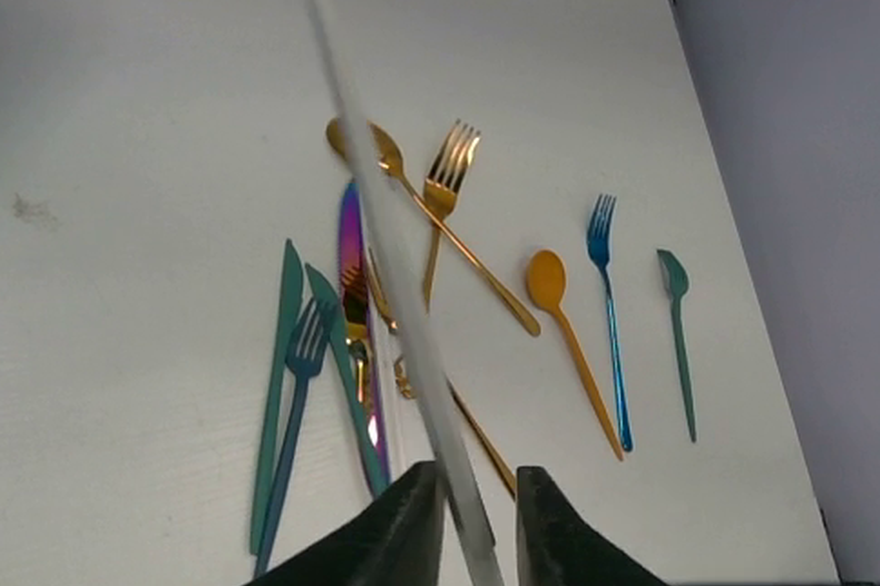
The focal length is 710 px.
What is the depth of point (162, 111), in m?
0.40
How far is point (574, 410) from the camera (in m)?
0.55
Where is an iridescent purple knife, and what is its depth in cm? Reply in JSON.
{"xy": [352, 278], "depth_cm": 45.2}
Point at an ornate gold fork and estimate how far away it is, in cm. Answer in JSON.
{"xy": [452, 160], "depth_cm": 51.3}
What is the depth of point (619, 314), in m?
0.59
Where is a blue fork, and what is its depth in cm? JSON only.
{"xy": [606, 204], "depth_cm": 60.8}
